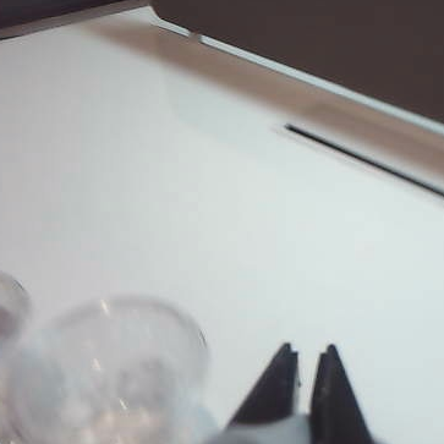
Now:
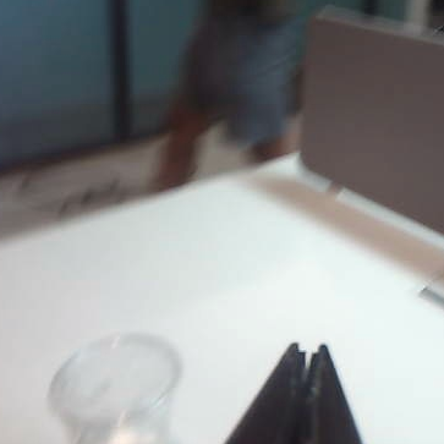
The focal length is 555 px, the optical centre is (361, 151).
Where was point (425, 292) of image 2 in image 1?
[287, 129]
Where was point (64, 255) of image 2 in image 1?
out of view
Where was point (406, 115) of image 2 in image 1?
out of view
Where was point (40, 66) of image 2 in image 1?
out of view
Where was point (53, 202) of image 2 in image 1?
out of view
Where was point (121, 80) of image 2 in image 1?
out of view
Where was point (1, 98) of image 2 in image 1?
out of view
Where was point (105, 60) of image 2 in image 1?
out of view
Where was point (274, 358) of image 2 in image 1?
[97, 200]
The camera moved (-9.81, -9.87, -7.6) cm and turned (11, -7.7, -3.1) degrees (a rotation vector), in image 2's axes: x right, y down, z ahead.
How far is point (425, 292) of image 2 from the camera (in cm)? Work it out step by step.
Match in image 1: (287, 129)
Lens distortion: small
With the camera's turn undone = (287, 129) rotated by (-11, 7.7, 3.1) degrees = (360, 234)
Shift in x = 360 - 425 = -65 px
Pixels from centre = 360 - 361 = -1 px
Depth = (focal length · move right - pixels from centre · move ahead) / shift = (555 · (-9.81) - (-1) · (-7.6)) / (-65) = (-5444.55 - 7.6) / (-65) = -5452.15 / (-65) = 83.9 cm
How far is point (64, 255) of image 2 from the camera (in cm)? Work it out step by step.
Match in image 1: out of view, so can't triangulate
Estimated depth ≈ 84.8 cm
